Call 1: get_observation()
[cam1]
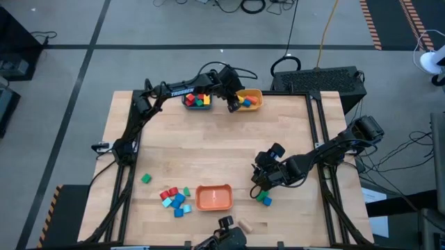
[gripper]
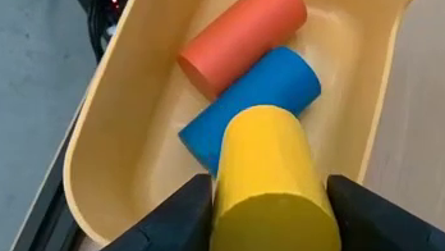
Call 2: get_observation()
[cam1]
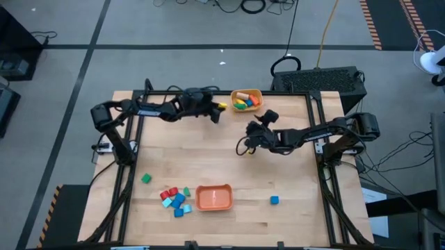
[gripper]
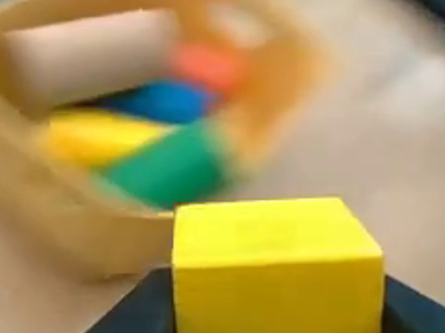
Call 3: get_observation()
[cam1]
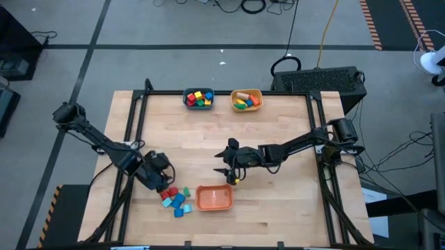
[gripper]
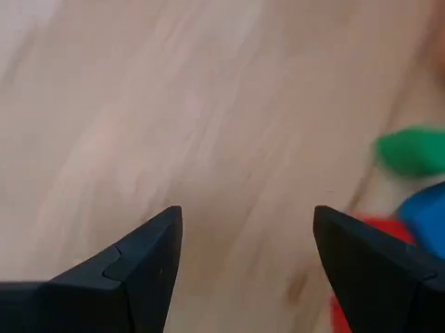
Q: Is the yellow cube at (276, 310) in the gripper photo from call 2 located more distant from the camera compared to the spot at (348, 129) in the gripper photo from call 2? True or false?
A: false
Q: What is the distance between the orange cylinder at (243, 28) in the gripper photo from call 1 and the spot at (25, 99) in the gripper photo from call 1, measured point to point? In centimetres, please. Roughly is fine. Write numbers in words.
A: one hundred three centimetres
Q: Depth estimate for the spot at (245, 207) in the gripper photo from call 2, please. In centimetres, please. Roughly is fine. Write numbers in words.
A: eleven centimetres
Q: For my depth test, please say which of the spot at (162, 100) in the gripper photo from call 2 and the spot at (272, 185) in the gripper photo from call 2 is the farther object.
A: the spot at (272, 185) in the gripper photo from call 2
